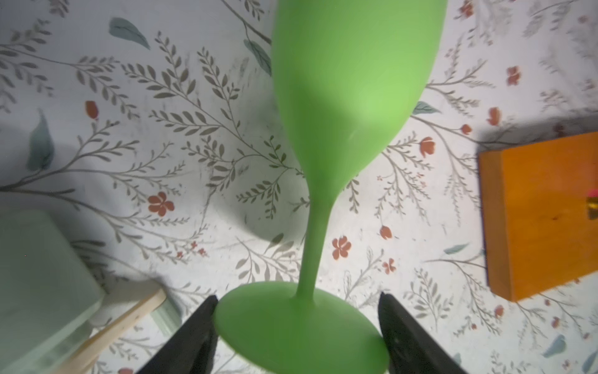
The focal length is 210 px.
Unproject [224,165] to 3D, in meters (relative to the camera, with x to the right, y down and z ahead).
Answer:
(-0.050, -0.014, 0.141)

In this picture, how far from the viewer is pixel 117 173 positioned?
0.128 m

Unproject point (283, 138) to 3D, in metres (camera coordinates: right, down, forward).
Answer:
(-0.011, -0.032, 0.149)

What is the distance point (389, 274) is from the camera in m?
0.171

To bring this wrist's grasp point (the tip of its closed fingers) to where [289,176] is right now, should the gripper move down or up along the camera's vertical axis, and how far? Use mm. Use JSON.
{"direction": "up", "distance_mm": 58}

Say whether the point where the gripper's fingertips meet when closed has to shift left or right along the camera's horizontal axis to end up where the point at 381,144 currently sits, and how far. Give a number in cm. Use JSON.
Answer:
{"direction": "right", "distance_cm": 4.2}

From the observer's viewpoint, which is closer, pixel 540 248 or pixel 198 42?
pixel 198 42

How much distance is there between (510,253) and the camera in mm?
171

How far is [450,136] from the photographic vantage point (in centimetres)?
17.7

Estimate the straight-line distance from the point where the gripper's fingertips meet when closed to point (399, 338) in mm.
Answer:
41

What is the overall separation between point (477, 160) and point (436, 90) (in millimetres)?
69

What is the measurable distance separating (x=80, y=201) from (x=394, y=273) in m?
0.222

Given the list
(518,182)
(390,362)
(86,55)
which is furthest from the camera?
(518,182)

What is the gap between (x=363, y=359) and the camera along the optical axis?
7.5cm

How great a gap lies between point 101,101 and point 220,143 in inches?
2.77

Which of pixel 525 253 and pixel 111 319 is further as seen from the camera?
pixel 525 253

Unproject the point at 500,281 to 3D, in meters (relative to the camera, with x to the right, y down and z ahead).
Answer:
(0.174, 0.076, 0.180)

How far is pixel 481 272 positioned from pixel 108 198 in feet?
0.976

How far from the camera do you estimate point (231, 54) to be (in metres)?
0.139

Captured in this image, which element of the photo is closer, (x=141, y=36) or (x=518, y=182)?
(x=141, y=36)

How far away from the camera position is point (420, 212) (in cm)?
17.4

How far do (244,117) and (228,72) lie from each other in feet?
0.094

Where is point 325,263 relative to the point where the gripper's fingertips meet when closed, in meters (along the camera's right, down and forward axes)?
(0.020, 0.003, 0.065)

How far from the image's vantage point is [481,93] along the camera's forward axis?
0.182 m

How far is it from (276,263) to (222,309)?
68mm

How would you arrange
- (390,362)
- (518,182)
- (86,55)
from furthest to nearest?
1. (518,182)
2. (86,55)
3. (390,362)

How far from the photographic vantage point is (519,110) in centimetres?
19.1
